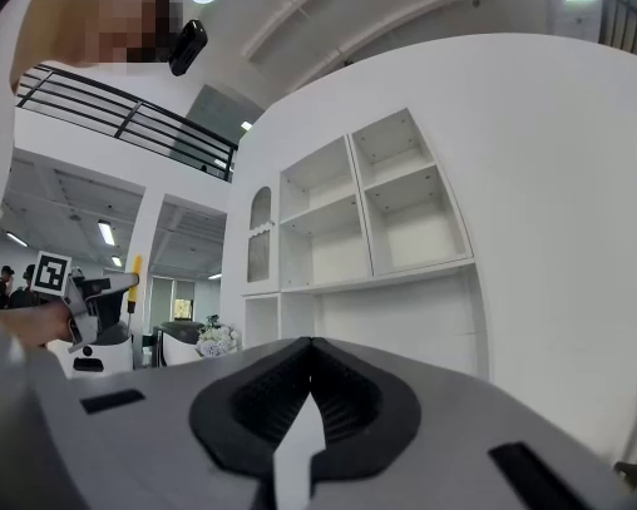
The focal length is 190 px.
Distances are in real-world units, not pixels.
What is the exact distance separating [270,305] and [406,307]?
2.360 feet

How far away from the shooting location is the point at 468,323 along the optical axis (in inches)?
22.51

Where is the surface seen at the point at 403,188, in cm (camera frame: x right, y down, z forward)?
(31.1, -24.1, 63.7)

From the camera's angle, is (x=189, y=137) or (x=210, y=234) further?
(x=210, y=234)

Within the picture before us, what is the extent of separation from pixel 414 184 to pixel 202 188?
2.254 m

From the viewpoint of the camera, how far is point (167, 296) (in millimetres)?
5385

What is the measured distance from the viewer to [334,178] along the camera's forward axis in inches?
40.64

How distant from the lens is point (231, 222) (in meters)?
1.974

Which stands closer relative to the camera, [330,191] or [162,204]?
[330,191]

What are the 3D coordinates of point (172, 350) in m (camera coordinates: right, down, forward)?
(-0.942, 0.630, 0.972)

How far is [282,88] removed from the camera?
12.272 ft

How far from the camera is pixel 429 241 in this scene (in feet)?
2.286

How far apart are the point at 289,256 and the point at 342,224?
306 millimetres

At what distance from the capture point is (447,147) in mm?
669

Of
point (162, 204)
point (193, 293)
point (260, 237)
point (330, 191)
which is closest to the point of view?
point (260, 237)

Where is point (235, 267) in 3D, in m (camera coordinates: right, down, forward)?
(-0.789, 0.123, 1.699)

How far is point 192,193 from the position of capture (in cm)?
185.7

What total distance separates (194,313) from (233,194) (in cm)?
586.0

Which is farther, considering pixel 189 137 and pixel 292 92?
pixel 292 92

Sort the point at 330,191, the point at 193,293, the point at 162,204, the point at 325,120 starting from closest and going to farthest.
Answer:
the point at 330,191
the point at 325,120
the point at 162,204
the point at 193,293

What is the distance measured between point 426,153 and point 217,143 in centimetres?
332.8

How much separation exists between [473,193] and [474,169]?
0.114 metres

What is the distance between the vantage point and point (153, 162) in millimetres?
1518
